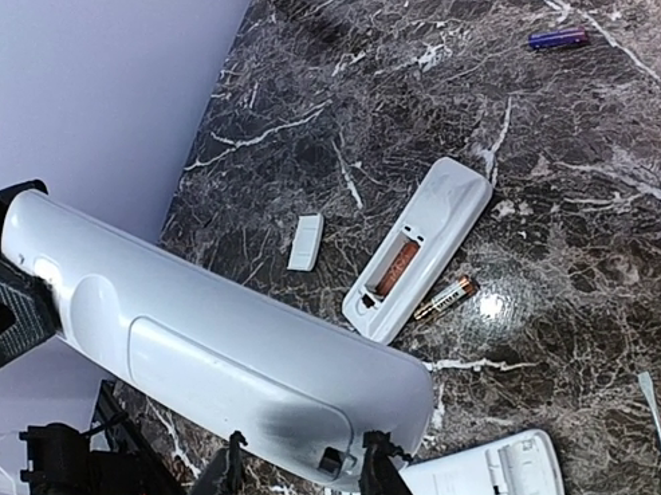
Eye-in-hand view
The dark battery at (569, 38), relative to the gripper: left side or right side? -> right
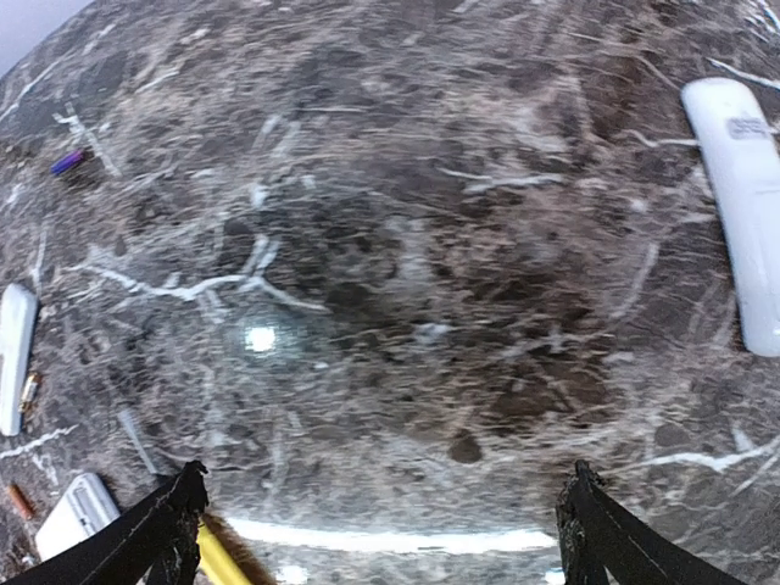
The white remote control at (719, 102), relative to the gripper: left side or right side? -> right
